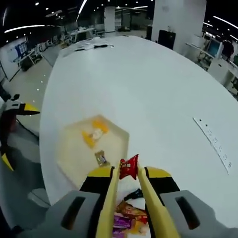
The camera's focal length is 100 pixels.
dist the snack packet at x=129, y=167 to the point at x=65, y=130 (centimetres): 29.5
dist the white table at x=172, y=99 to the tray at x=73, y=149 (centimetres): 41.4
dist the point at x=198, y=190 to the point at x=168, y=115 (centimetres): 27.9
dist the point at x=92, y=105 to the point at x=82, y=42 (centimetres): 131.3
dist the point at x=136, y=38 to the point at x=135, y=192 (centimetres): 165.4
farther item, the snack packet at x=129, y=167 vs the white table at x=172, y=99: white table
